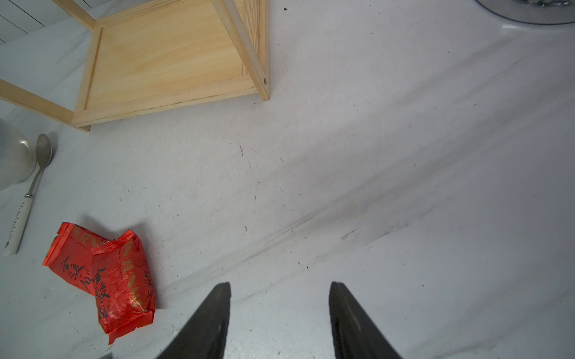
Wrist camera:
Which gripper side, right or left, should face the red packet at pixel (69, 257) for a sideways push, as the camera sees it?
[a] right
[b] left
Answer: b
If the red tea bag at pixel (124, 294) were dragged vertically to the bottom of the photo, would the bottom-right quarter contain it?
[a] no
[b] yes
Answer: a
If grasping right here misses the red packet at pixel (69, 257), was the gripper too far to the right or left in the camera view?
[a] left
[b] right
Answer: b
